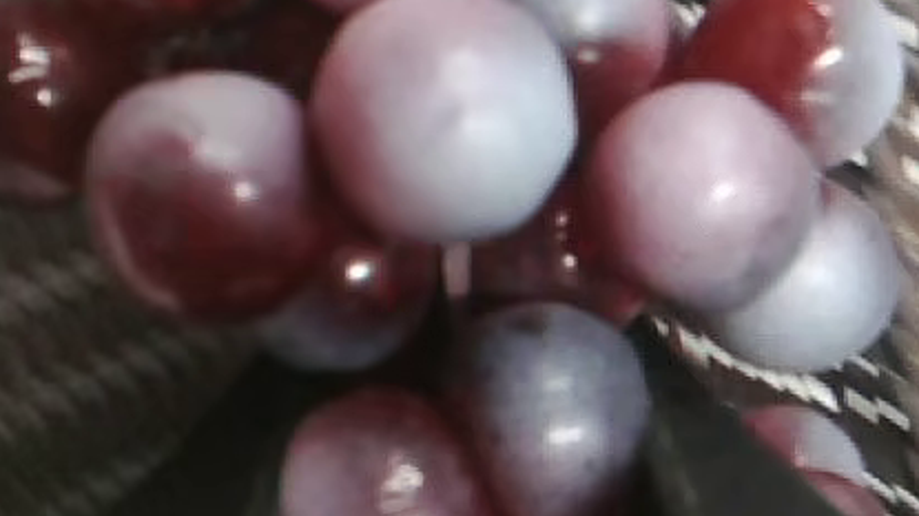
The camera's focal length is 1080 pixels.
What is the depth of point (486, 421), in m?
0.086
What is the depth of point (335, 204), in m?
0.082
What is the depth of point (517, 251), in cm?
9.3
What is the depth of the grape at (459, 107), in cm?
8.0
